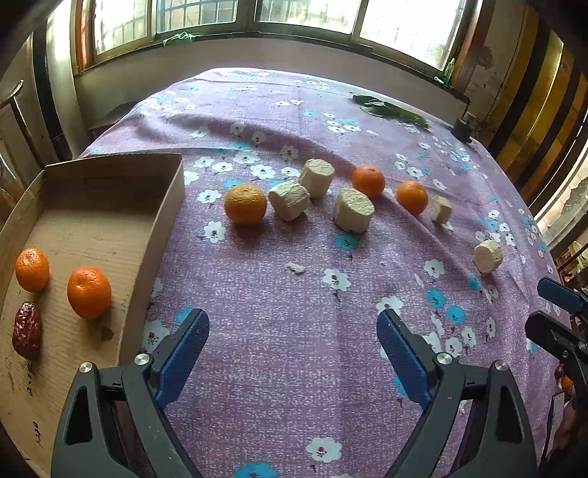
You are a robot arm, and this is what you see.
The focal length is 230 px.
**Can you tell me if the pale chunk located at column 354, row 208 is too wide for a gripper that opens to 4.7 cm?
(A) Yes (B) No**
B

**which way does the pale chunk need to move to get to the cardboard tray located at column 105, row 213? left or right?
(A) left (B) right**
A

